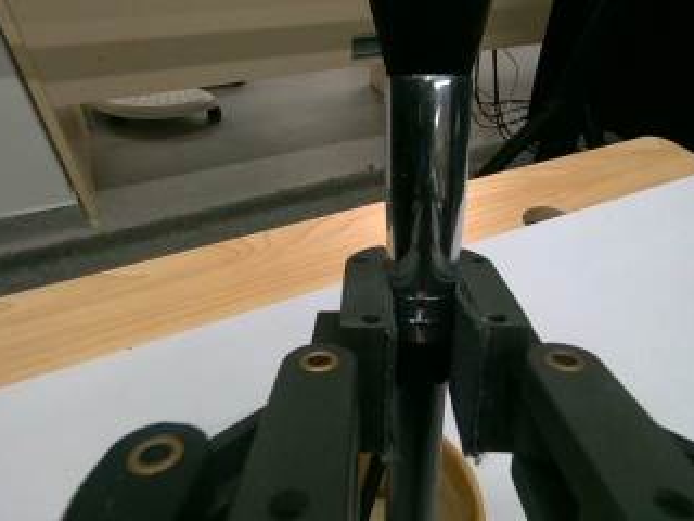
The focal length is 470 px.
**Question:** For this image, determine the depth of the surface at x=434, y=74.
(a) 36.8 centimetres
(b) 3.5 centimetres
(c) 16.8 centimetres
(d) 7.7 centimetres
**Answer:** d

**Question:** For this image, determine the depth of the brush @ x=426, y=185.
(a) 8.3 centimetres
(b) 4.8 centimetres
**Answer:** a

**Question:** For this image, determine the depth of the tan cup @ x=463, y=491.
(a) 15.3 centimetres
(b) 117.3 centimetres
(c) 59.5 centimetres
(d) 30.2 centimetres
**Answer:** a

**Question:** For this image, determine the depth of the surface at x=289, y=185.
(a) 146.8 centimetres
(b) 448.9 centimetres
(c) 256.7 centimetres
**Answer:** a

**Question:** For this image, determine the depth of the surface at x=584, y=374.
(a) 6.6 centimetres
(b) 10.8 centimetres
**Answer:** a

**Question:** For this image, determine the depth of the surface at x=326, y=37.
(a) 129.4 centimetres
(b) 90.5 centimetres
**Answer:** a

